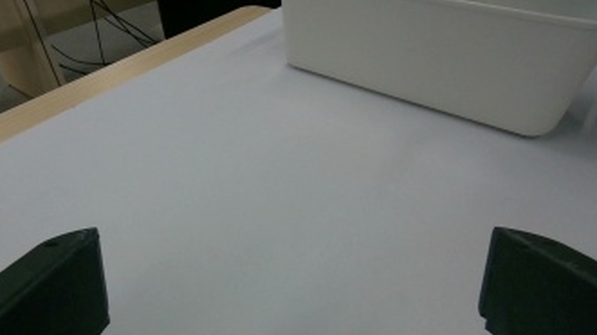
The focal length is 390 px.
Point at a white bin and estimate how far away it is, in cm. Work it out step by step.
Pixel: (457, 58)
Edge pixels: (293, 66), (596, 66)
Size in pixels = 596 - 293 = 303 px
Physical size ≈ 25.4 cm
Depth = focal length × physical size / size in pixels = 390 × 25.4 / 303 = 32.7 cm
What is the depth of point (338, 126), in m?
0.350
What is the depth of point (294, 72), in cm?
43.2
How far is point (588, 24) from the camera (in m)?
0.252
